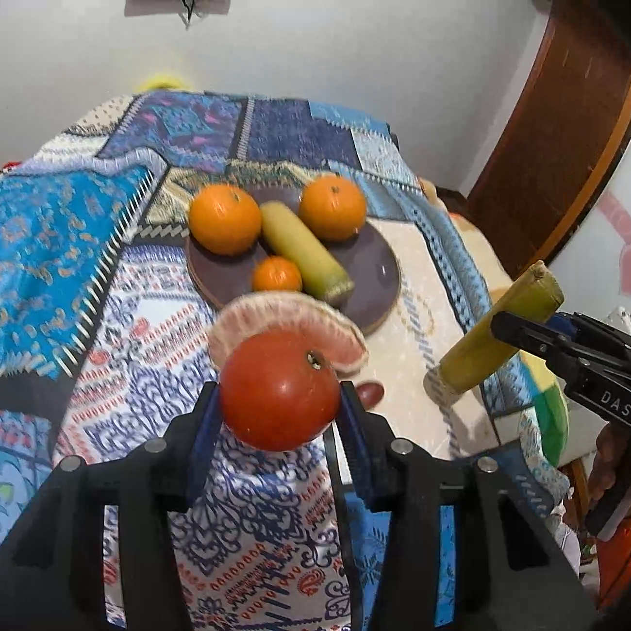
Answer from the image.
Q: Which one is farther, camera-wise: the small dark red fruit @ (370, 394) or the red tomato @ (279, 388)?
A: The small dark red fruit.
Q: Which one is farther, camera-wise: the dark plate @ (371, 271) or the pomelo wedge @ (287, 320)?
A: The dark plate.
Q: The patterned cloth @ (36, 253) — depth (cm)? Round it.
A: 19 cm.
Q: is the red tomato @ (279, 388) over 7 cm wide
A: No.
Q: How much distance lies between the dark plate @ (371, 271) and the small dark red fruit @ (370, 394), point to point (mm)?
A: 129 mm.
